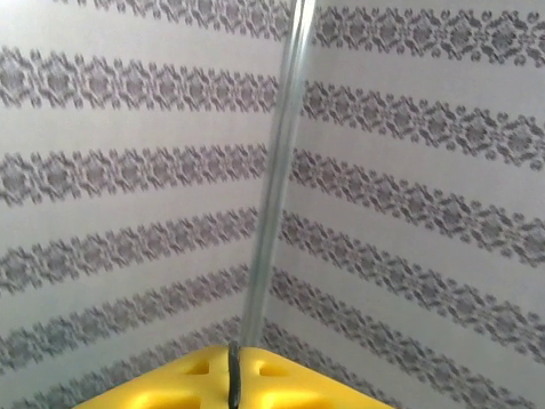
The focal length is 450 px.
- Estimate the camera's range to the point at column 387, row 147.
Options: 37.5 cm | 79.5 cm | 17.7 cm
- 79.5 cm
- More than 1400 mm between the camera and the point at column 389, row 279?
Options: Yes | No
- No
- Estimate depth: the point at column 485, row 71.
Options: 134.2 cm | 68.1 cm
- 68.1 cm
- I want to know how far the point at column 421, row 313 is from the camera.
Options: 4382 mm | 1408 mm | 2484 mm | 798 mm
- 798 mm
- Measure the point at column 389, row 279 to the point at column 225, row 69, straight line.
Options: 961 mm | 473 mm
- 473 mm
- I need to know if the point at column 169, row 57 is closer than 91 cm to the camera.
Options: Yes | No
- Yes
